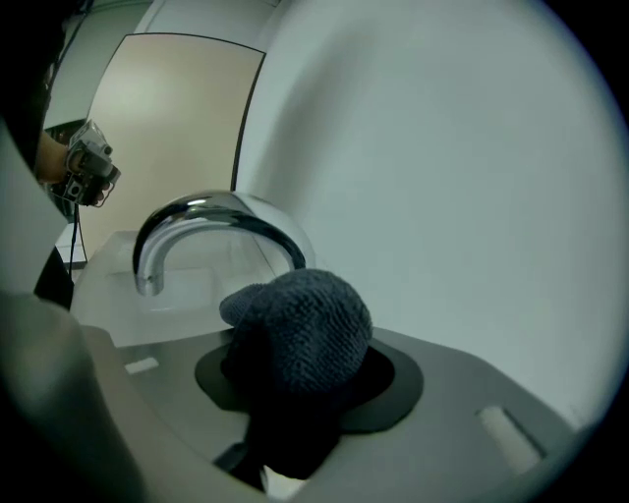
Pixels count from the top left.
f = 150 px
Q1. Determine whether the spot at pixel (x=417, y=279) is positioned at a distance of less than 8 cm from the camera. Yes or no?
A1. No

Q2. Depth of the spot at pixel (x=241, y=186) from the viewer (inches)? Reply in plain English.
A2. The distance between the lens and the spot at pixel (x=241, y=186) is 24.9 in.

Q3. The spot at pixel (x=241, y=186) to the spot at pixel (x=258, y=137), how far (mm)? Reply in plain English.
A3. Taking depth into account, the spot at pixel (x=241, y=186) and the spot at pixel (x=258, y=137) are 263 mm apart.

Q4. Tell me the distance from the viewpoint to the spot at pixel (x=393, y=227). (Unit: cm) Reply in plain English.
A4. From where the picture was taken, the spot at pixel (x=393, y=227) is about 14.3 cm away.

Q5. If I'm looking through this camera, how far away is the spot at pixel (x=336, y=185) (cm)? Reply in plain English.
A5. Seen from the camera, the spot at pixel (x=336, y=185) lies at a depth of 19.6 cm.

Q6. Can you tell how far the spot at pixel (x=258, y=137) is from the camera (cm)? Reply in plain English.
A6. Along the camera's viewing axis, the spot at pixel (x=258, y=137) is 43.8 cm out.

